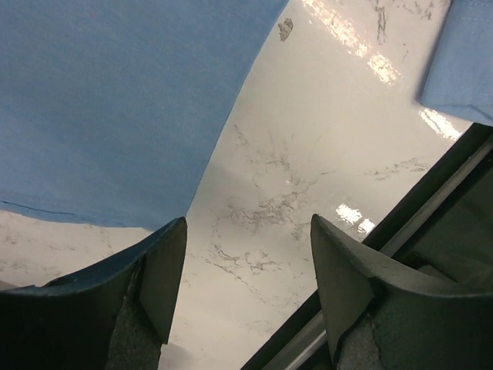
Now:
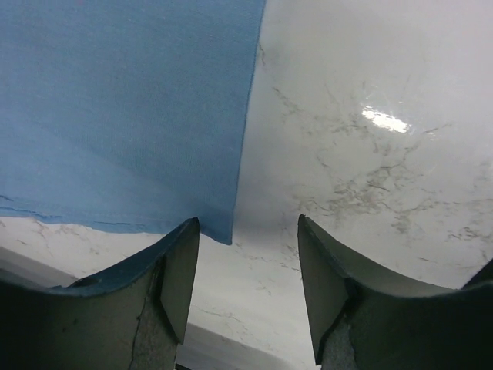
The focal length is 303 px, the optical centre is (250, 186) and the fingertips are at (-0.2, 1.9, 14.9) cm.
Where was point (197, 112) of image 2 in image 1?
[177, 130]
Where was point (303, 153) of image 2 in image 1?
[243, 175]
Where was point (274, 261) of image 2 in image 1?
[200, 257]
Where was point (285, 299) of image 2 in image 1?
[201, 291]
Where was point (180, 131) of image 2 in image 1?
[158, 141]
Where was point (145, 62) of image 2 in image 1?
[140, 80]
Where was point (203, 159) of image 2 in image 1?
[171, 168]
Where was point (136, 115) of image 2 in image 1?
[118, 120]
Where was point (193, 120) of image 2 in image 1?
[172, 136]
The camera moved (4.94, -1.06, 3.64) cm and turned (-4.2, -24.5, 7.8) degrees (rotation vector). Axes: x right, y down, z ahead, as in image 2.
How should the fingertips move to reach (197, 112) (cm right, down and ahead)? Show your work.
Same point in image 1: (177, 130)
Lens distortion: small
Without the rotation = (177, 130) rotated by (4.2, 24.5, -7.8) degrees = (300, 109)
Shift in x = 300 − 197 = 103 px
Pixels from centre = 300 − 250 = 50 px
Depth = (focal length × move right − pixels from centre × move ahead) / shift = (303 × 4.94 − 50 × 3.64) / 103 = (1496.82 − 182) / 103 = 1314.82 / 103 = 12.8 cm
Right of the camera = (x − centre x) × depth / focal length = (197 − 250) × 12.8 / 303 = -2.2 cm
Down from the camera = (y − centre y) × depth / focal length = (112 − 186) × 12.8 / 303 = -3.1 cm
From the fingertips = (right, down, depth) − fingertips = (-2.2, -3.1, 12.8) − (-0.2, 1.9, 14.9) = (-2.0, -5.0, -2.1) cm
Is that point where the fingertips would close? no
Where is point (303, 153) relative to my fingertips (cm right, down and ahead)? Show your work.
Same point in image 1: (243, 175)
Lens distortion: small
Without the rotation = (243, 175) rotated by (4.2, 24.5, -7.8) degrees = (376, 142)
Shift in x = 376 − 303 = 73 px
Pixels from centre = 376 − 250 = 126 px
Depth = (focal length × move right − pixels from centre × move ahead) / shift = (303 × 4.94 − 126 × 3.64) / 73 = (1496.82 − 458.64) / 73 = 1038.18 / 73 = 14.2 cm
Right of the camera = (x − centre x) × depth / focal length = (303 − 250) × 14.2 / 303 = 2.5 cm
Down from the camera = (y − centre y) × depth / focal length = (153 − 186) × 14.2 / 303 = -1.5 cm
From the fingertips = (right, down, depth) − fingertips = (2.5, -1.5, 14.2) − (-0.2, 1.9, 14.9) = (2.7, -3.4, -0.7) cm
Is that point where the fingertips would close? no
